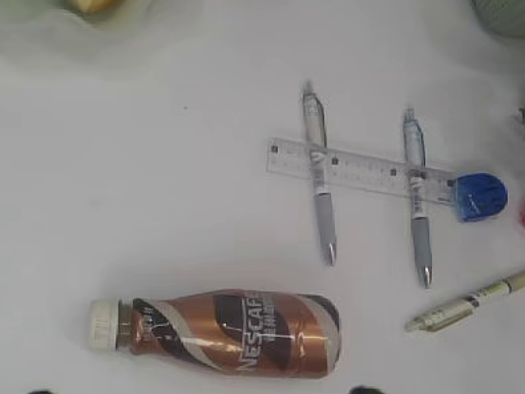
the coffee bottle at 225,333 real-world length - 0.163 m
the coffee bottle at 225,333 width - 0.051 m
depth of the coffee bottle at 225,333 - 0.413 m
